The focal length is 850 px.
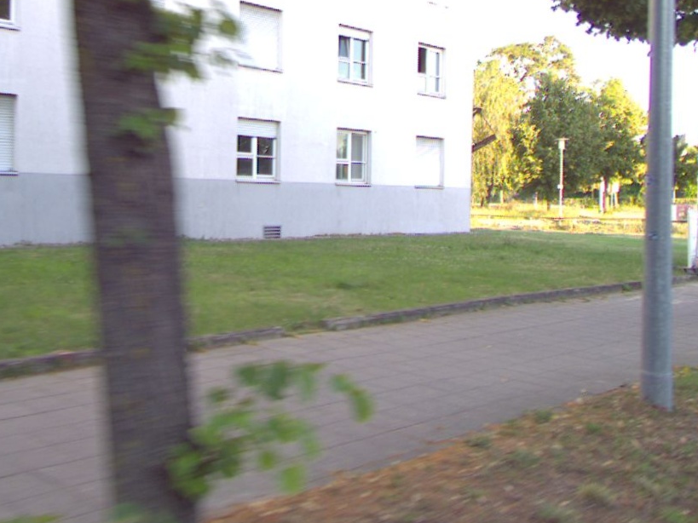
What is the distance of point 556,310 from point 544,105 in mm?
53517

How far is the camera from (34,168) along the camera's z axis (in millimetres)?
15583

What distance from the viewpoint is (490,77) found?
201ft

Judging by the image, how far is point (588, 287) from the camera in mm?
13154

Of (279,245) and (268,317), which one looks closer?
(268,317)

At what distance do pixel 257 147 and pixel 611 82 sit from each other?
57.9 meters

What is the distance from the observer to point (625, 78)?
74.9 meters

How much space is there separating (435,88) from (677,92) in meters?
20.7

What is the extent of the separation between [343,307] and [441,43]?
1876 cm

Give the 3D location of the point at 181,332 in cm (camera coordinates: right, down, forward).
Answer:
(-150, 63, 754)

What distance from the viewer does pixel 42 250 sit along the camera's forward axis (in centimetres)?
1361

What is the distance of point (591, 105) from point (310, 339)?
58.6 m

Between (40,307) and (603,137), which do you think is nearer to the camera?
(40,307)

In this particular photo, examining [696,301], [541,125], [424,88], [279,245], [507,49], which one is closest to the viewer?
[696,301]

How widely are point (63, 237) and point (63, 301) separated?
773 centimetres

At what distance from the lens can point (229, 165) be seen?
19754 mm

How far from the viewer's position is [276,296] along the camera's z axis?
32.4ft

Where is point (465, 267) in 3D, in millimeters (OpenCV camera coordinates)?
(1803, 81, 14337)

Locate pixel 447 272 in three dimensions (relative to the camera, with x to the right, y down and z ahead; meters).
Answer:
(1.40, 0.16, 13.25)

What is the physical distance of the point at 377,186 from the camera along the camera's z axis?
2438 cm

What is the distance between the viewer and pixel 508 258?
56.1 feet

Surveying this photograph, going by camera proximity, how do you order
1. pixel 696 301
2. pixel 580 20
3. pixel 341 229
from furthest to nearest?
pixel 341 229 → pixel 696 301 → pixel 580 20

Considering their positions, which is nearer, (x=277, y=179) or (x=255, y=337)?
(x=255, y=337)
